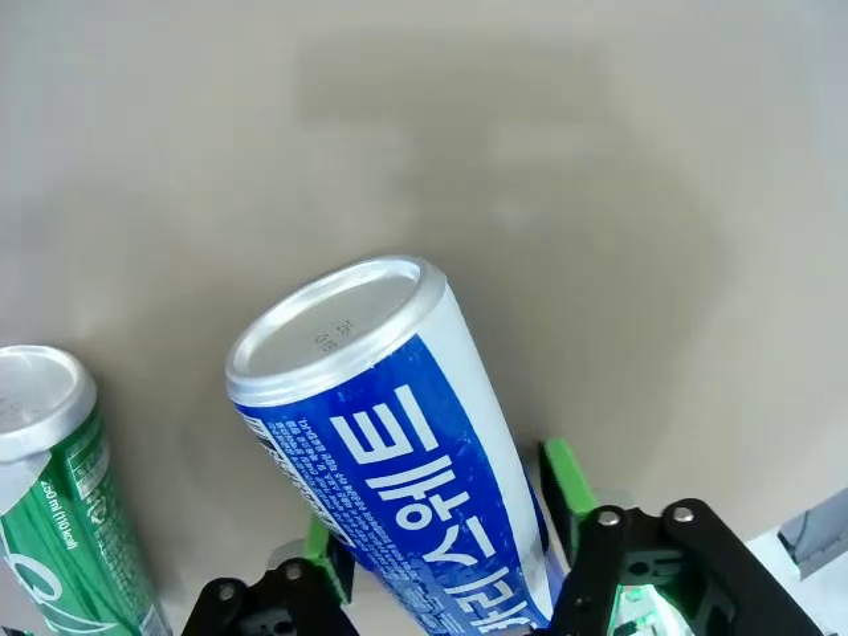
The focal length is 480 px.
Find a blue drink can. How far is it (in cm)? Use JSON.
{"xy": [411, 463], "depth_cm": 8.6}
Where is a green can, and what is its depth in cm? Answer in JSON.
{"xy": [66, 517], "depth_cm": 9.8}
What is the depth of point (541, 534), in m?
0.116
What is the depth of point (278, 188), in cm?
11.1
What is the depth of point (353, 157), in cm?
10.9
